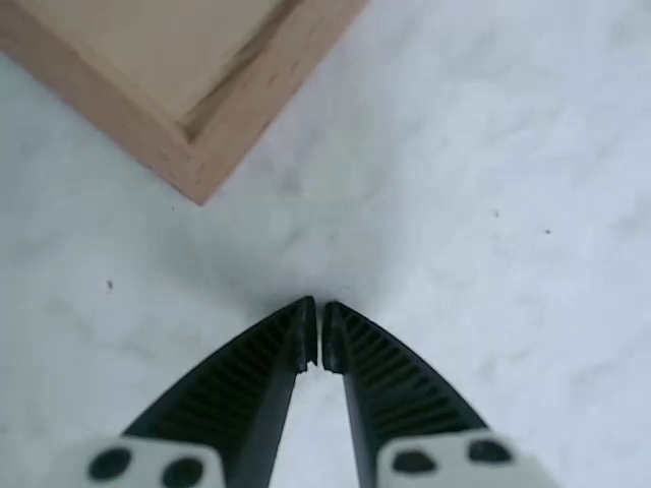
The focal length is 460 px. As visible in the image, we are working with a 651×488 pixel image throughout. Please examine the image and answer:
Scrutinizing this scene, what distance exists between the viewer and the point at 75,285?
0.114 meters

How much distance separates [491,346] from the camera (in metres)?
0.122

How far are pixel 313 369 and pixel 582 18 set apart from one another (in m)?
0.103

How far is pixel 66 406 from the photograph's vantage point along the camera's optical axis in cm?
12.7

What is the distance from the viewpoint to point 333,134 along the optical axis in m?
0.102

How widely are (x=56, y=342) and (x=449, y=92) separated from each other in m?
0.115

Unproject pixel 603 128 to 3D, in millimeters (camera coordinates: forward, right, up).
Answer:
(103, 60, 26)

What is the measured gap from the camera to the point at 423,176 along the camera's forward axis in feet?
0.347

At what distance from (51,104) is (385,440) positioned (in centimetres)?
9.6

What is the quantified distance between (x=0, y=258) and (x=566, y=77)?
0.137 meters

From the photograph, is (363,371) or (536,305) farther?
(536,305)

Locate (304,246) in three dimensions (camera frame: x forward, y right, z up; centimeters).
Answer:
(11.1, -0.8, -0.1)

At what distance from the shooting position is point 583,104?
0.101m

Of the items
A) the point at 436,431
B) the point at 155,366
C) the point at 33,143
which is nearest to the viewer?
the point at 436,431

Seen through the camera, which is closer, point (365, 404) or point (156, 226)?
point (365, 404)

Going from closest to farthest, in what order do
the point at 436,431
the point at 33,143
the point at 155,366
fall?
the point at 436,431, the point at 33,143, the point at 155,366

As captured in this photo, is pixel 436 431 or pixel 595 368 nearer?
pixel 436 431

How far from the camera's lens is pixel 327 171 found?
0.343 ft

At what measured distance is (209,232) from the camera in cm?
11.0

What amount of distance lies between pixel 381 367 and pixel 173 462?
0.044 meters

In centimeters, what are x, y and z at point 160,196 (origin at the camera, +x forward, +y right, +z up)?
(10.6, -4.1, 1.1)

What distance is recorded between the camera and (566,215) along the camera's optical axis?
11.0cm
